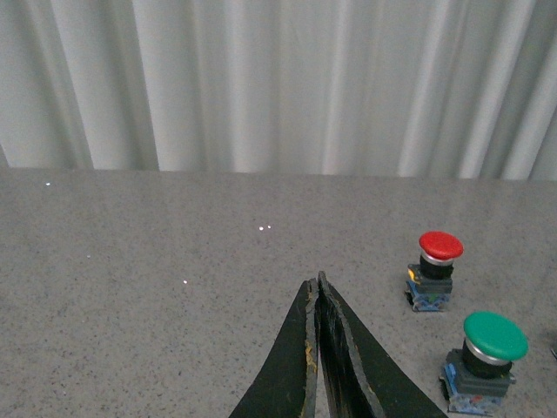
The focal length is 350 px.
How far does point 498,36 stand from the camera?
0.532 m

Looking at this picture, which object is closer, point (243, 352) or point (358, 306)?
point (243, 352)

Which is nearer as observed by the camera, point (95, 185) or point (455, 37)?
point (455, 37)

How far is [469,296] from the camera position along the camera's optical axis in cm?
36.8

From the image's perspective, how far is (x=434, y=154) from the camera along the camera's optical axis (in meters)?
0.639

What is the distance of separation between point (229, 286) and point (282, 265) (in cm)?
6.9

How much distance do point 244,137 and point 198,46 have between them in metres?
0.165

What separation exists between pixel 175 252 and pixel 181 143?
277mm

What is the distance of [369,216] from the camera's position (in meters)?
0.514

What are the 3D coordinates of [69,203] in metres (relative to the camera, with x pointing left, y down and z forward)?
(0.331, -0.017, 0.547)

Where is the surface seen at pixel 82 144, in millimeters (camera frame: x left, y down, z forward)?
(383, -137, 674)

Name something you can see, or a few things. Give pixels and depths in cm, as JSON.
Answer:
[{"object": "green button", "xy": [495, 344], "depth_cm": 22.5}, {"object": "red button", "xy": [439, 252], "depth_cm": 31.0}]

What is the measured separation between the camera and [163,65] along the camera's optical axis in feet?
1.864

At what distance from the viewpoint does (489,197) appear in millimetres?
574

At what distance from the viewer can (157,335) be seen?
321mm

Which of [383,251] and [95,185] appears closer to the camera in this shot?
[383,251]

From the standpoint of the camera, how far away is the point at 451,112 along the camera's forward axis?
0.603 metres

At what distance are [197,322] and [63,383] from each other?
11.6 cm
